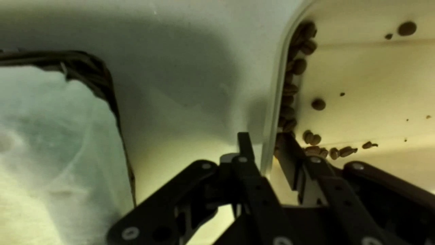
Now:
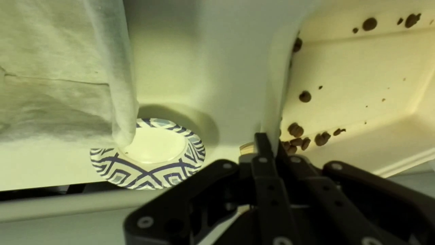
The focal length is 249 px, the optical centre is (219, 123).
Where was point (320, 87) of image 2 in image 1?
moved
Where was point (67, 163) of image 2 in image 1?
out of view
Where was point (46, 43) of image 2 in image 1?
[18, 213]
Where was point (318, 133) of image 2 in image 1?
moved
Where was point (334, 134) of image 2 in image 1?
moved
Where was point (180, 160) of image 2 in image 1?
out of view
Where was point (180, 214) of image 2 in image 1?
on the gripper
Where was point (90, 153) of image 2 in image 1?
out of view
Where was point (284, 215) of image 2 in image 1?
on the gripper
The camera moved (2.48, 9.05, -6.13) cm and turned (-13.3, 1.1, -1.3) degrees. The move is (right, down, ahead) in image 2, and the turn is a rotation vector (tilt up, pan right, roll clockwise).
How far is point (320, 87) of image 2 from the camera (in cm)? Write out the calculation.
Same point in image 1: it moved, so can't triangulate
Depth ≈ 19.1 cm
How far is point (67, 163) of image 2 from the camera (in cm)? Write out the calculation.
Same point in image 1: out of view, so can't triangulate
Depth ≈ 37.3 cm
